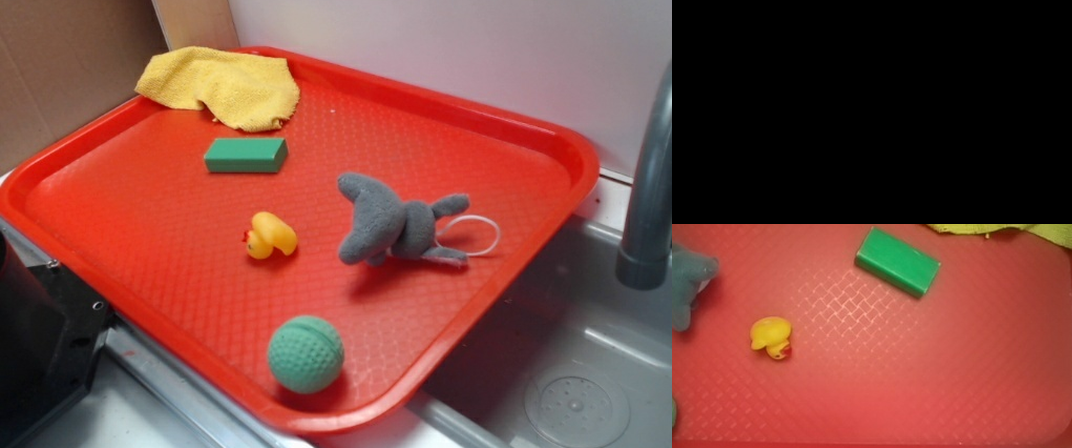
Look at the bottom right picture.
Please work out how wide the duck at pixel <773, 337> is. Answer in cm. 2.8 cm
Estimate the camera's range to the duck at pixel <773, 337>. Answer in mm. 258 mm
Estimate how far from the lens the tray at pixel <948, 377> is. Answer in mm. 286 mm
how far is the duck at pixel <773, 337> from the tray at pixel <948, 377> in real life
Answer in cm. 13.8 cm
